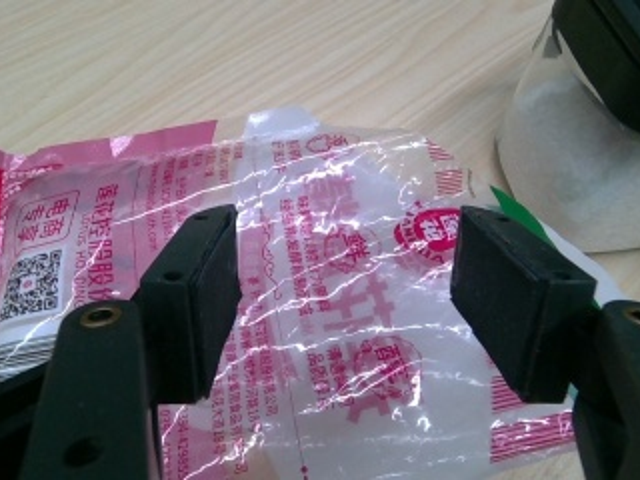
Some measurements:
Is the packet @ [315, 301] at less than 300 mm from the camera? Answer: Yes
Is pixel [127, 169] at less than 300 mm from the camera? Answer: Yes
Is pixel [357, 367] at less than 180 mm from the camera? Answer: Yes
